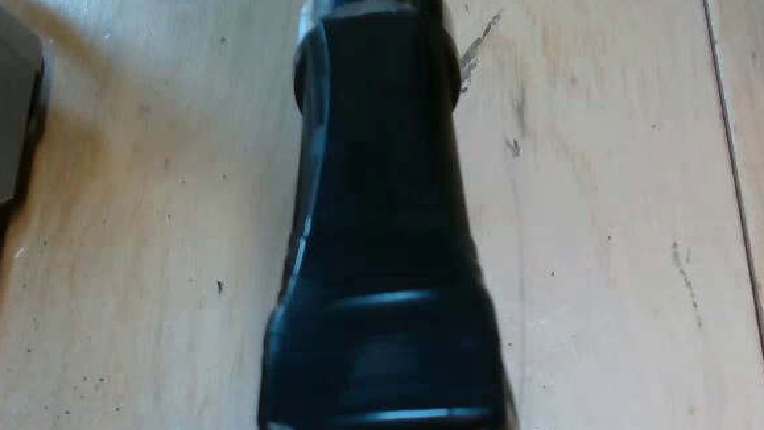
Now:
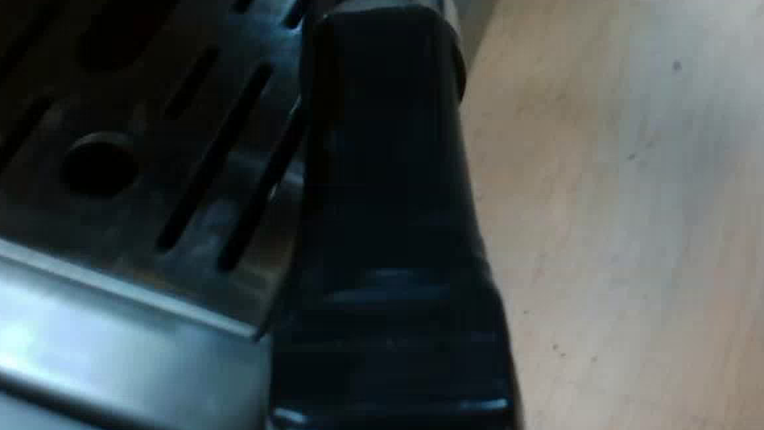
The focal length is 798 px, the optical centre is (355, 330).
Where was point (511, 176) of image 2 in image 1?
out of view
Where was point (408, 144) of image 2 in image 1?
moved
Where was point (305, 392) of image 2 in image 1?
moved
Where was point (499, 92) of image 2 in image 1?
out of view
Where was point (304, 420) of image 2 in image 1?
moved
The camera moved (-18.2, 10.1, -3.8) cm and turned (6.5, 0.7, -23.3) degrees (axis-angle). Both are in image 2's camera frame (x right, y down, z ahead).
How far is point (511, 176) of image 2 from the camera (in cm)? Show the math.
Match in image 1: out of view, so can't triangulate
Depth by eye: about 27.8 cm
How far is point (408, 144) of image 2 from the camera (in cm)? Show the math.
Match in image 1: it moved, so can't triangulate
Depth by eye: about 11.3 cm
